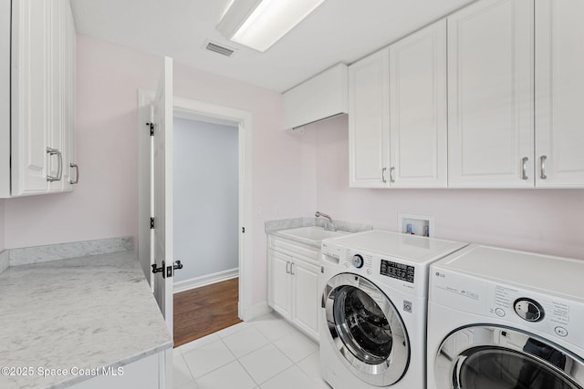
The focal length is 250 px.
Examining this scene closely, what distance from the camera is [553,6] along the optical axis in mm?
1133

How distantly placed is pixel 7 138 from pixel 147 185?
1249 mm

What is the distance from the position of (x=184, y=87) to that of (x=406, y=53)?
1.75 m

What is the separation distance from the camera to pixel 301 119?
7.99ft

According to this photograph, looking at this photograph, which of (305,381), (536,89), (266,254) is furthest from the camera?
(266,254)

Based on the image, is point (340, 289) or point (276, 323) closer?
point (340, 289)

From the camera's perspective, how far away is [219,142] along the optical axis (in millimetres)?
3486

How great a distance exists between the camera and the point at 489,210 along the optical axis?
160 cm

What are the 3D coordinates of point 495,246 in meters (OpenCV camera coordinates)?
(1.29, 0.33, 1.56)

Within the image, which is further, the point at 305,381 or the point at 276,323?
the point at 276,323

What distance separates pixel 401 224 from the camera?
6.77 ft

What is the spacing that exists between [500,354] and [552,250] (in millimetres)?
814

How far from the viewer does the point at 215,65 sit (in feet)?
6.97

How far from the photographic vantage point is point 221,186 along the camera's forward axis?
354 cm

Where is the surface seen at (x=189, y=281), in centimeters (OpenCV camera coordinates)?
(-134, 115, 323)

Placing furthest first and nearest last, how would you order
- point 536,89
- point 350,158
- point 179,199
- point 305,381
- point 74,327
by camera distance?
point 179,199 → point 350,158 → point 305,381 → point 536,89 → point 74,327

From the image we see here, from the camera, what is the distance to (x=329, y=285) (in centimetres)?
159

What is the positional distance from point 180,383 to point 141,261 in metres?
0.89

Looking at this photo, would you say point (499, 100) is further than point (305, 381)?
No

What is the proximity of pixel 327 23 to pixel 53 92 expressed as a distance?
4.90ft

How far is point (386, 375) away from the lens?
1.32 m

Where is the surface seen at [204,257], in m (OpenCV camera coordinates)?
(-1.20, 0.86, 3.39)

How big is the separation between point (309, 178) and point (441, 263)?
1.83 meters
